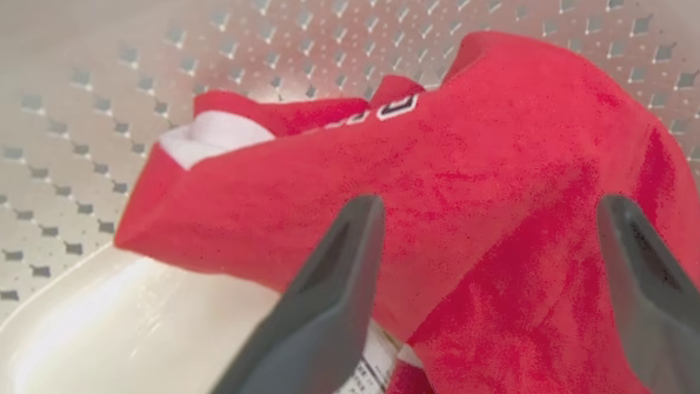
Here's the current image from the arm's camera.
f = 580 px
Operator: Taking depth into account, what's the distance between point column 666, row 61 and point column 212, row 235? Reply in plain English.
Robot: Straight line: 14.6 centimeters.
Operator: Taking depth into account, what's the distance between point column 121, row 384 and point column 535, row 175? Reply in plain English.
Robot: Looks like 18.0 centimeters.
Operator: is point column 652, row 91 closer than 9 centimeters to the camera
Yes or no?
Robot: no
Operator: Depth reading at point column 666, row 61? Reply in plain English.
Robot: Close to 16.8 centimeters.
